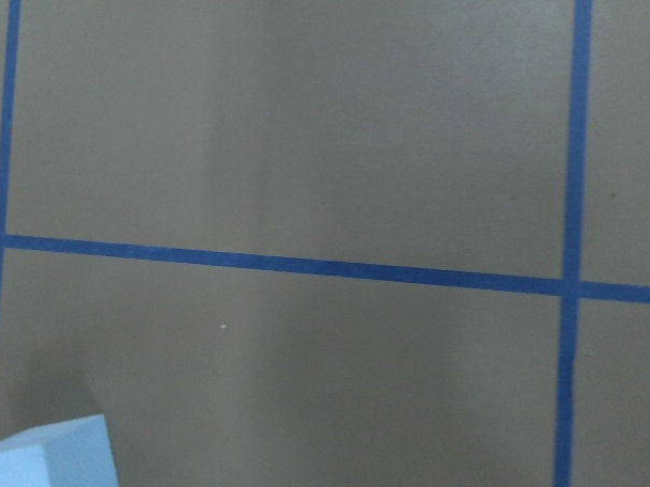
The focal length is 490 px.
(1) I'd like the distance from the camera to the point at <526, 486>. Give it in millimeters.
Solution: 291
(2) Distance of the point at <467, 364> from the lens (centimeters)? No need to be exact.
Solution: 30
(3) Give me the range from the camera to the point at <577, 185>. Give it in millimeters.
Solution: 293
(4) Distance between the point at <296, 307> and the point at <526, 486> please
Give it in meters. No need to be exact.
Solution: 0.18
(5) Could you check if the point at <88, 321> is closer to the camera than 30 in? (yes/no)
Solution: Yes
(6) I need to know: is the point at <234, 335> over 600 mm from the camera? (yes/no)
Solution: No
